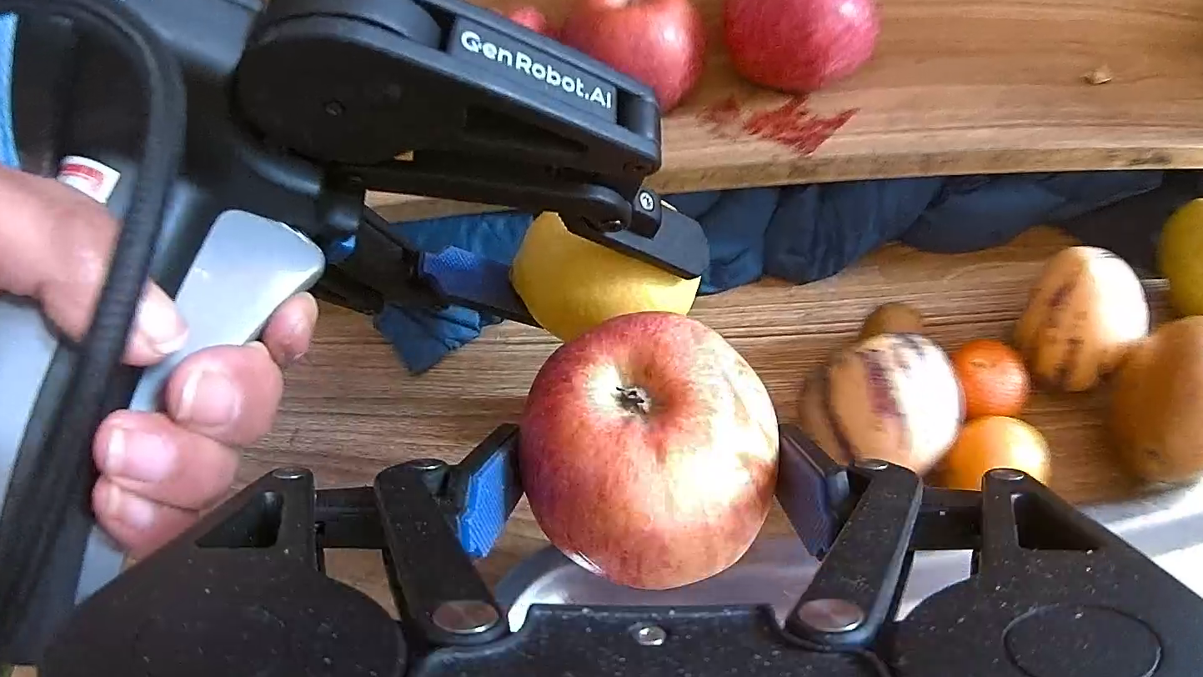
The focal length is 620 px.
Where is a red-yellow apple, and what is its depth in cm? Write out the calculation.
Location: (649, 443)
Edge pixels: (518, 450), (778, 450)
Size in pixels = 778 - 518 = 260 px
Physical size ≈ 5.1 cm
Distance from the camera = focal length * physical size / size in pixels = 620 * 5.1 / 260 = 12.2 cm
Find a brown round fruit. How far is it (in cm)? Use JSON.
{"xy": [1158, 398], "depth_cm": 14.8}
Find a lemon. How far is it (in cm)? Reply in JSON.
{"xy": [569, 281], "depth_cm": 18.3}
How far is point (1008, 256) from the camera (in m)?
0.260
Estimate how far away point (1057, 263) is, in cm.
19.0
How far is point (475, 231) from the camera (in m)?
0.278
